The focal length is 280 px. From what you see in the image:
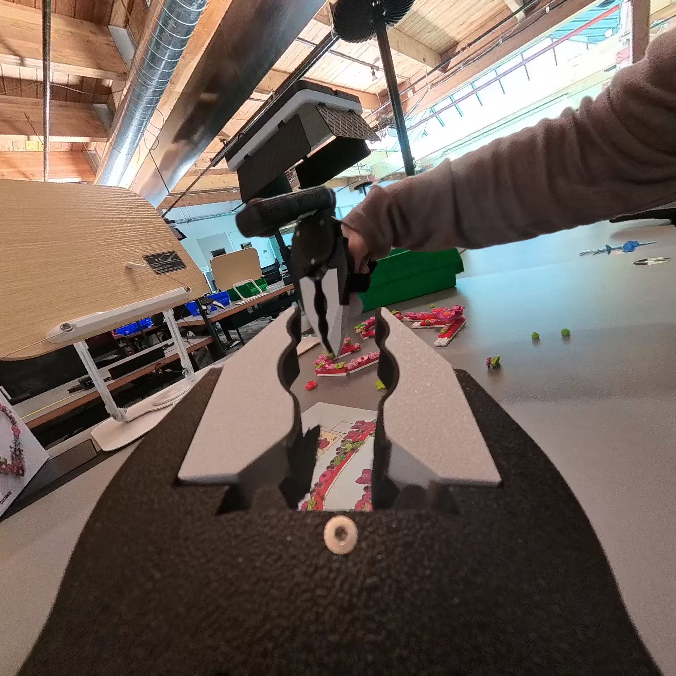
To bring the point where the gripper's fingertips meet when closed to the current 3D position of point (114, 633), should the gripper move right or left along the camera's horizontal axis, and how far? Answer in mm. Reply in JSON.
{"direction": "left", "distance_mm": 31}

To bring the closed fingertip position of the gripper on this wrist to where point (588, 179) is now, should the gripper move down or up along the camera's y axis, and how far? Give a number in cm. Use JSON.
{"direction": "up", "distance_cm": 13.3}

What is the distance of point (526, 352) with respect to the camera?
0.29m

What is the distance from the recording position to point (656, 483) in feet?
0.47

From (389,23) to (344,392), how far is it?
1.99 metres

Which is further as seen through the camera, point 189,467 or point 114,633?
point 189,467

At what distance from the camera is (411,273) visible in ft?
1.97

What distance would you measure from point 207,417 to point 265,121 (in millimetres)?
647

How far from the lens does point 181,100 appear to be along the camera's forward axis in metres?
2.99

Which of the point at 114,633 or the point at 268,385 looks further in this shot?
the point at 268,385

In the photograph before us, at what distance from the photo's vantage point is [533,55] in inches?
187.53

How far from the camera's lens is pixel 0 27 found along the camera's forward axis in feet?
7.18

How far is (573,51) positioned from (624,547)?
293.49 inches

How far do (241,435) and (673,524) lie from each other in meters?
0.19

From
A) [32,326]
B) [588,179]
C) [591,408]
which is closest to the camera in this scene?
[591,408]

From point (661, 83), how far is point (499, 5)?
6.55 m

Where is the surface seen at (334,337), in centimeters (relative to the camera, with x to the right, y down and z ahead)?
(-0.4, 0.0, 32.8)

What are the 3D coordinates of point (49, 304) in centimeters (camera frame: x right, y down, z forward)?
(-36.8, -4.3, 36.1)

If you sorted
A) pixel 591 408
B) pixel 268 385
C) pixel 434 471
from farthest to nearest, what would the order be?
pixel 591 408
pixel 268 385
pixel 434 471

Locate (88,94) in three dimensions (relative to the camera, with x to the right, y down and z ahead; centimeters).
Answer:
(-289.7, -283.5, 329.8)

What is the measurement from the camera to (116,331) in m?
3.46

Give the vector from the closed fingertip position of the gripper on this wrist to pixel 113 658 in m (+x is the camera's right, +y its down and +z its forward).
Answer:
(-0.030, 0.058, -0.115)

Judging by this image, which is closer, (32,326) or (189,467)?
(189,467)

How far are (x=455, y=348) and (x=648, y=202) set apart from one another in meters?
0.22

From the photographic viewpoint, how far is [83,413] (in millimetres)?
1380

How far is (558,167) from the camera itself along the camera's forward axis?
0.27 meters

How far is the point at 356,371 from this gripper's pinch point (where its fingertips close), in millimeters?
228
